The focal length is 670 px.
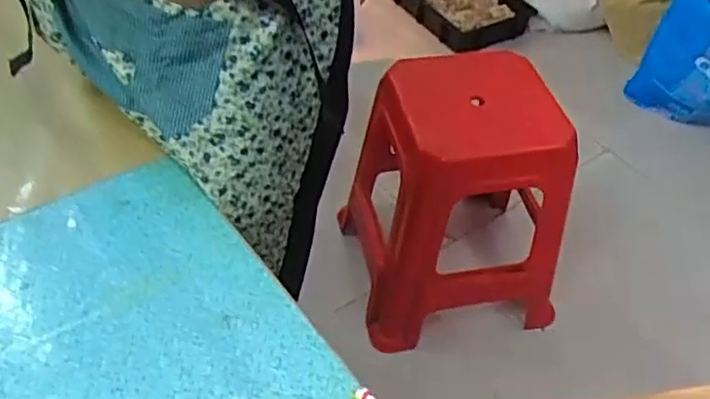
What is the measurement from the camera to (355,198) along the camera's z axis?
1.375 metres

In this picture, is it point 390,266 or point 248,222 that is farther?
point 390,266

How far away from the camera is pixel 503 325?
5.156 ft

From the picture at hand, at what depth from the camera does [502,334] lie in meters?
1.590

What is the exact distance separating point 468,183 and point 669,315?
32.32 inches

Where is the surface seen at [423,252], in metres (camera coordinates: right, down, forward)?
(0.123, 0.095, 1.207)

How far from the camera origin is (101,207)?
0.587 m

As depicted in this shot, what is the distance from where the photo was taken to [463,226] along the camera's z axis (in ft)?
4.938

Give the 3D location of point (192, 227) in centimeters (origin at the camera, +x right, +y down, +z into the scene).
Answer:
(-14.2, 2.5, 58.2)

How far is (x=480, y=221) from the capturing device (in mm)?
1508

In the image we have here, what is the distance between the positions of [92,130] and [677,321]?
1466 mm

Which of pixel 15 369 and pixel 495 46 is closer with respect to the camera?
pixel 15 369

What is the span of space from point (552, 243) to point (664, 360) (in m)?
0.648

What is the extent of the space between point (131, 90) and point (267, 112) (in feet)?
0.373

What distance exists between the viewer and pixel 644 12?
5.839ft

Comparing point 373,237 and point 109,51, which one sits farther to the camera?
point 373,237

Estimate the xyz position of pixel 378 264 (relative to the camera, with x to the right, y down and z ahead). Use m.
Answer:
(0.046, 0.127, 1.318)

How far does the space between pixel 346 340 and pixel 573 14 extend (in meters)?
1.181

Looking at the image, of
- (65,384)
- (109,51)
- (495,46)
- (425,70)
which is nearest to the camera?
(65,384)

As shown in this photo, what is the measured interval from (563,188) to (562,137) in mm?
118

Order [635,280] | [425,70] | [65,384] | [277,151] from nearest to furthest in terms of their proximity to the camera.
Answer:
[65,384], [277,151], [425,70], [635,280]

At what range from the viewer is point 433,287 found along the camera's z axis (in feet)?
4.029

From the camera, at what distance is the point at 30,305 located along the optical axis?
1.686 ft
